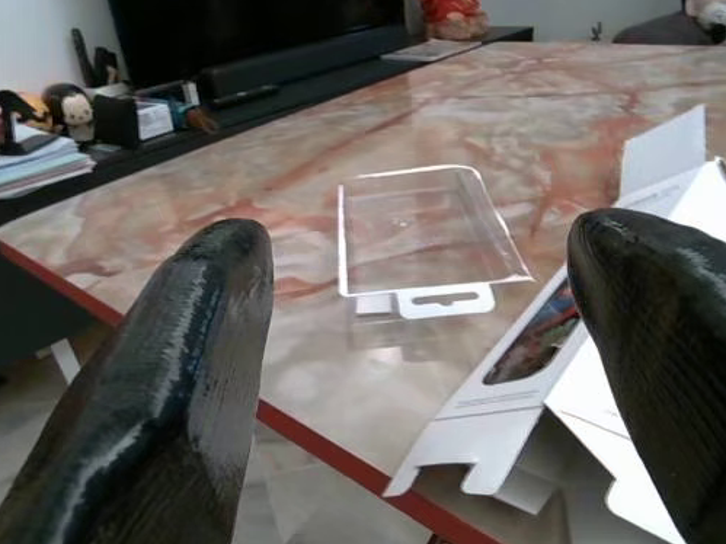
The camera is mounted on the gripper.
Give the depth of the surface at [2, 157] relative to the camera. Answer: approx. 1079 mm
Please tell me the depth of the surface at [717, 290] as seen from the camera. Answer: approx. 64 mm
Work out whether the surface at [678, 496] or the surface at [354, 355] is the more distant one. Answer: the surface at [354, 355]
Could you estimate how far the surface at [409, 90] is from the camera? Answer: approx. 790 mm
closer to camera: the surface at [361, 95] or the surface at [480, 368]? Answer: the surface at [480, 368]
Determine the distance from the surface at [2, 157] to the surface at [678, 496]. Answer: approx. 1246 mm
